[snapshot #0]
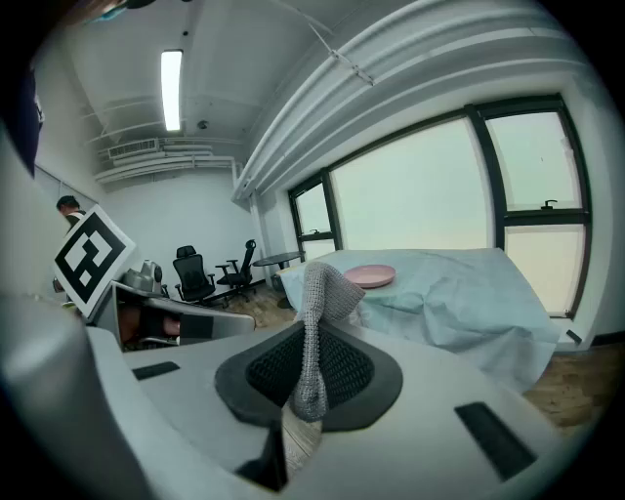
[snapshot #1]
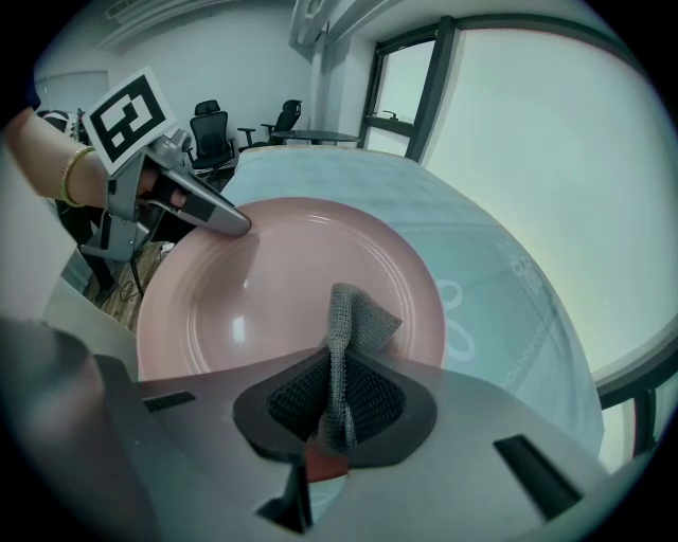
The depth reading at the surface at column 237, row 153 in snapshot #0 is 257 centimeters.
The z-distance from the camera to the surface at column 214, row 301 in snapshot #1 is 13 centimeters.
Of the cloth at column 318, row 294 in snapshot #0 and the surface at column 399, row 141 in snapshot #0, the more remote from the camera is the surface at column 399, row 141 in snapshot #0.
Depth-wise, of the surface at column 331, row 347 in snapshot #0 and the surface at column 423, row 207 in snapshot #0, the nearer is the surface at column 331, row 347 in snapshot #0.
